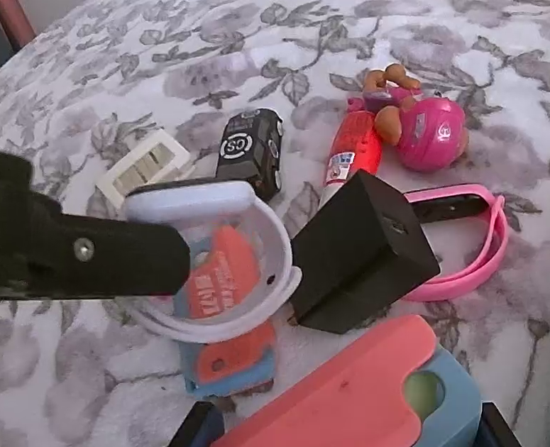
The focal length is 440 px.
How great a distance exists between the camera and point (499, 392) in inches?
5.38

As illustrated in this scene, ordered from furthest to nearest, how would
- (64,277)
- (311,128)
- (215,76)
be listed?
(215,76)
(311,128)
(64,277)

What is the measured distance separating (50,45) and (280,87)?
1.646ft

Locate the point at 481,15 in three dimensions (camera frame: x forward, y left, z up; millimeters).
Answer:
(297, -157, 176)

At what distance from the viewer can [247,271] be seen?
176 mm

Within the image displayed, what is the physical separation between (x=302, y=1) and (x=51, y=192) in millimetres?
279

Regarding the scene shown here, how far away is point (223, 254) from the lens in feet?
0.605

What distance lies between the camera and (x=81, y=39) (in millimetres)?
532

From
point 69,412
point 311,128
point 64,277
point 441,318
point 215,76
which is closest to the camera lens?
point 64,277

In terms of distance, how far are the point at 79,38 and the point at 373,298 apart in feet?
1.915

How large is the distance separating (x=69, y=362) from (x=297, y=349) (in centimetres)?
12.3

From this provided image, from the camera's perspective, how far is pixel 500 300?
0.519ft

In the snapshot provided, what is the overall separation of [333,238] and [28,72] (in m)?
0.588

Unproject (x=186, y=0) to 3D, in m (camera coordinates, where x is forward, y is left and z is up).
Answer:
(0.485, 0.117, 0.278)

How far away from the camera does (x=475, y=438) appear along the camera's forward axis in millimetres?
90

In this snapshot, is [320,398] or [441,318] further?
[441,318]

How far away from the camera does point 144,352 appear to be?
0.193 m

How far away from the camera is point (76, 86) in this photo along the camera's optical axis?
0.421 metres

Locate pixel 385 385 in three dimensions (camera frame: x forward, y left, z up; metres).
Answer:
(0.095, -0.025, -0.038)

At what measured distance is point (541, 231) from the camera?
0.171 m

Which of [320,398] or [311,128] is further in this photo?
[311,128]

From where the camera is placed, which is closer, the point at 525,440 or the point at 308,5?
the point at 525,440

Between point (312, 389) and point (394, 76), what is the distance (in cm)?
19.0
